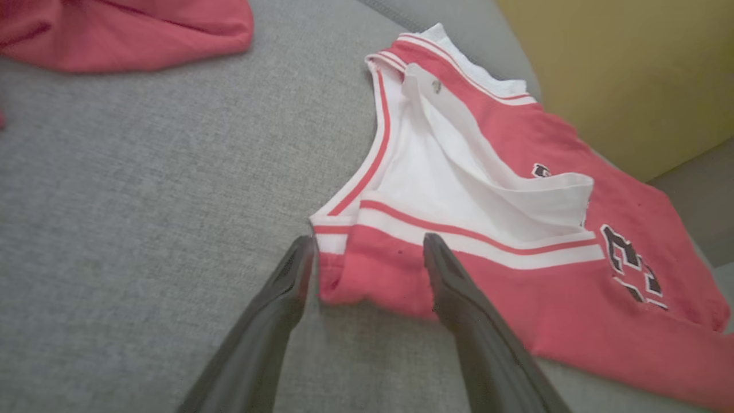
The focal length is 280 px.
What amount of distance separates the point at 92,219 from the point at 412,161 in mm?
135

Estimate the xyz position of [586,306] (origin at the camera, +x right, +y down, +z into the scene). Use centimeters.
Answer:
(12.9, 5.1, 16.0)

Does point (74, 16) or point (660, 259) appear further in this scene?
point (660, 259)

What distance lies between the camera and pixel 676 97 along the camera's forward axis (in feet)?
1.536

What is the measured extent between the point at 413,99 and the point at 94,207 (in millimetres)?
159

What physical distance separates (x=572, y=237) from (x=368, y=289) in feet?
0.448

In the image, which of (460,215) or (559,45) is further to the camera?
(559,45)

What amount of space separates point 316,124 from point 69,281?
0.376 feet

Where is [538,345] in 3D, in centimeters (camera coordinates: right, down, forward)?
(8.7, 6.4, 14.0)

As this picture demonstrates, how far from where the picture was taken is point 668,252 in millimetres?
245

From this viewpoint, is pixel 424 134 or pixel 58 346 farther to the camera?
pixel 424 134

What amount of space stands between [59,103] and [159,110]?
1.26 inches

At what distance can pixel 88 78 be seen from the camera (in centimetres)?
10.4

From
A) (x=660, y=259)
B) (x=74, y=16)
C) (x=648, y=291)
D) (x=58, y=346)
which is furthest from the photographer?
(x=660, y=259)

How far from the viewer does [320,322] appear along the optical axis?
0.105 m

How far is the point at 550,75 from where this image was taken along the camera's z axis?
0.643 meters

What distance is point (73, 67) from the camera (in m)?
0.100

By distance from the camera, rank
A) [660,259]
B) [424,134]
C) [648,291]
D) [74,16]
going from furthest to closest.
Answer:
[660,259] → [648,291] → [424,134] → [74,16]

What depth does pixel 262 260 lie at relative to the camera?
10.5 centimetres

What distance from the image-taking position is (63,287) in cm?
7.7

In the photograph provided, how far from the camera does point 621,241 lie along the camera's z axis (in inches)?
9.07

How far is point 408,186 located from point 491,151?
0.208 feet

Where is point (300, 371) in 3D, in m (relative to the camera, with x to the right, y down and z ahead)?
(-0.023, 0.052, 0.096)
